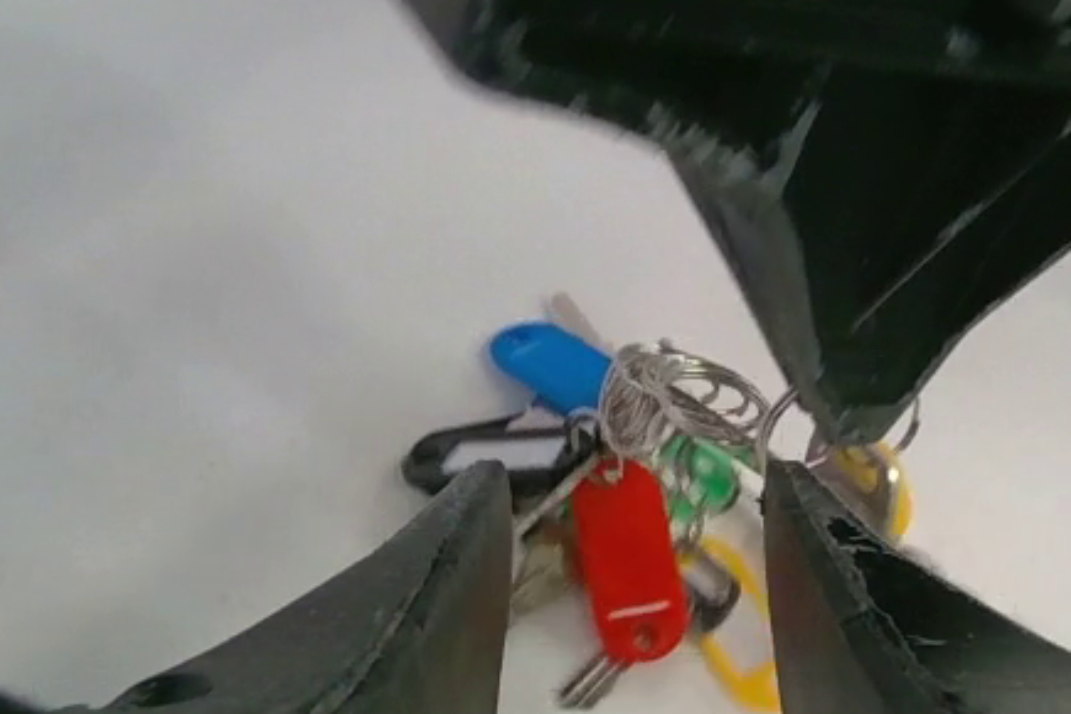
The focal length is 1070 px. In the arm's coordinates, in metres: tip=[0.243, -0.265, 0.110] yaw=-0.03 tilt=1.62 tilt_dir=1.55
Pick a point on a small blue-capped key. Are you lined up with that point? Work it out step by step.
Small blue-capped key: pixel (545, 358)
Spot straight below the gripper: (636, 488)
Offset right in the picture ≈ -0.005 m
Offset up in the picture ≈ 0.108 m
Picture right, in the arm's axes = (cos(yaw), sin(yaw)) = (cos(-0.03), sin(-0.03)) = (1.000, -0.030)
Picture up, in the arm's axes = (-sin(yaw), cos(yaw)) = (0.030, 1.000)
Move = offset right × picture right + offset up × picture up = -0.005 × (1.000, -0.030) + 0.108 × (0.030, 1.000) = (-0.002, 0.108) m
Target = tip + move = (0.243, -0.265) + (-0.002, 0.108) = (0.241, -0.157) m
Distance to move = √((-0.002)² + 0.108²) = 0.108 m
Lined up (within 0.02 m)? 0.108 ≥ 0.02, so no
